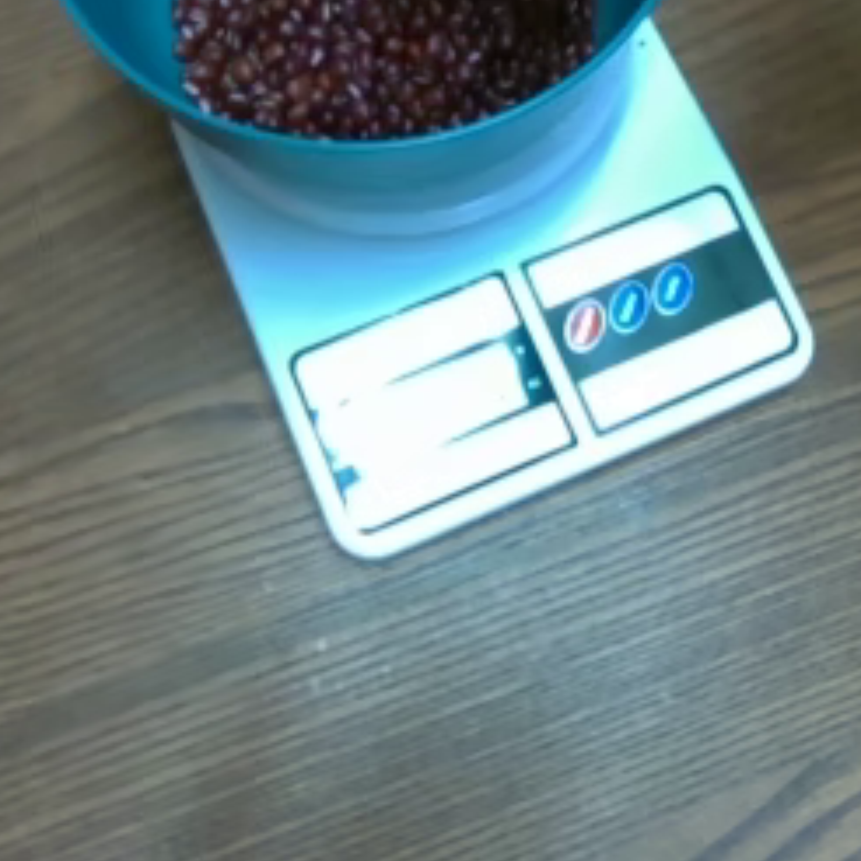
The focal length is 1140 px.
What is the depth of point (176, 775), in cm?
30.9
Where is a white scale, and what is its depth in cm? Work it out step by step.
Pixel: (505, 327)
Endpoints: (261, 353), (727, 162)
Apparent span = √((727 − 261)² + (353 − 162)²) = 504 px
True span ≈ 15.1 cm
Depth = focal length × true span ÷ apparent span = 1140 × 15.1 ÷ 504 = 34.2 cm
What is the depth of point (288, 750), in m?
0.311
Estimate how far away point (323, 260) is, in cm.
33.2
